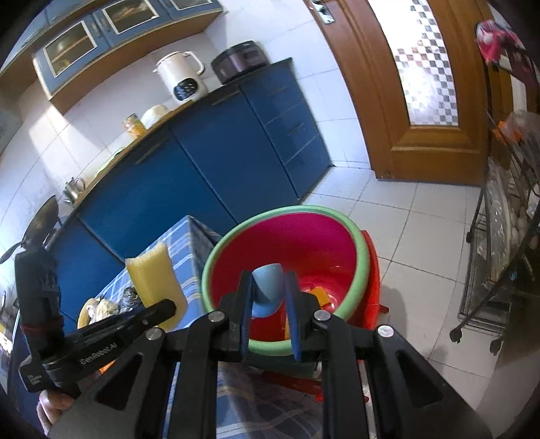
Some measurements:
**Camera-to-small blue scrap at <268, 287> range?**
117 millimeters.

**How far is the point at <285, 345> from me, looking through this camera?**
202 millimeters.

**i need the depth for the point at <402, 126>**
729 millimeters.

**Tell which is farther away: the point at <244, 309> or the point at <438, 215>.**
The point at <438, 215>.

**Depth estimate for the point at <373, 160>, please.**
975 millimeters.

